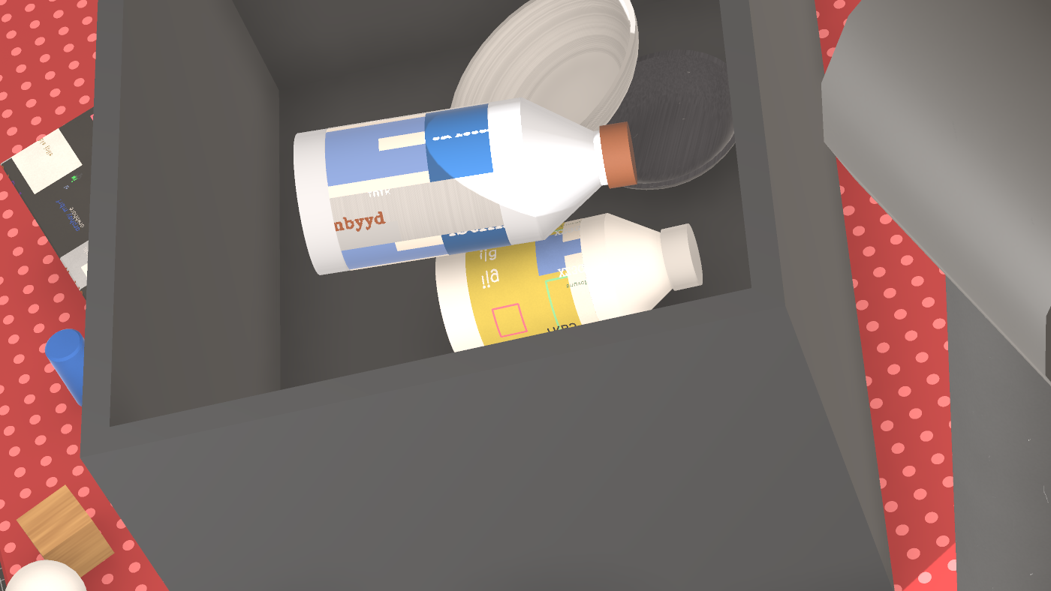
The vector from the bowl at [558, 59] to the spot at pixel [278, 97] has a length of 0.5 ft.
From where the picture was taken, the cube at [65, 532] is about 5.6 ft away.
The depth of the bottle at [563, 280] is 5.5 ft.
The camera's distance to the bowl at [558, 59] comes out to 5.9 ft.
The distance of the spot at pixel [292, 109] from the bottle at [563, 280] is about 0.8 ft.
